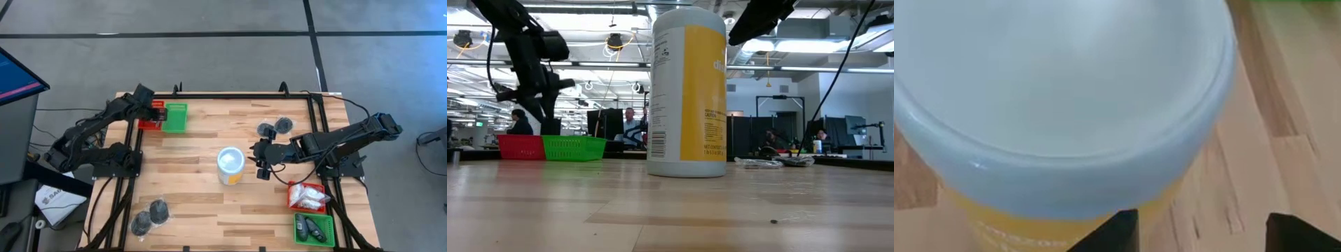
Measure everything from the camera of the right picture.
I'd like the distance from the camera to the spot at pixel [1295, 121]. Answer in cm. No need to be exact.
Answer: Looks like 38 cm.
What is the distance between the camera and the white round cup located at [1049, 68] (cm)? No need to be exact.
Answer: Maybe 12 cm.
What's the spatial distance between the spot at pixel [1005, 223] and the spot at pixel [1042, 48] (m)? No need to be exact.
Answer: Roughly 0.05 m in a straight line.
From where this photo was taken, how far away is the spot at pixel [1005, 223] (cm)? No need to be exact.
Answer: It's roughly 13 cm from the lens.
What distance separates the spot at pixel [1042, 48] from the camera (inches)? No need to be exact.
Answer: The depth is 5 in.
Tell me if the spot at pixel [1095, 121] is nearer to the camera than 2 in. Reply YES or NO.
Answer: NO
